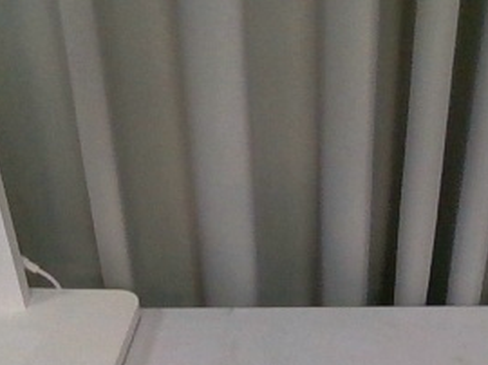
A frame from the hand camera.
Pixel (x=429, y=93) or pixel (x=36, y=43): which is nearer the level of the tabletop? The one that's lower is pixel (x=429, y=93).
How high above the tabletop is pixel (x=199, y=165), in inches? Relative to the tabletop, the height of pixel (x=199, y=165) is 4.1 inches.
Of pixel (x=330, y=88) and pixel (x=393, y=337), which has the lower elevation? The one that's lower is pixel (x=393, y=337).
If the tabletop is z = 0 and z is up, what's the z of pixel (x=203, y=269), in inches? Relative to the tabletop, the height of pixel (x=203, y=269) is 0.0 inches.
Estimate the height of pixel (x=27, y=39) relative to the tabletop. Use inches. Relative to the tabletop, the height of pixel (x=27, y=39) is 8.1 inches.
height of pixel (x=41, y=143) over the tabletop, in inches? Relative to the tabletop, the height of pixel (x=41, y=143) is 4.7 inches.
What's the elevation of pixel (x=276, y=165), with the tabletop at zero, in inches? Relative to the tabletop, the height of pixel (x=276, y=165) is 3.9 inches.
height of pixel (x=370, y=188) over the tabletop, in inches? Measured up from the tabletop, pixel (x=370, y=188) is at 3.4 inches.
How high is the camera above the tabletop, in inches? The lens's height over the tabletop is 13.1 inches.
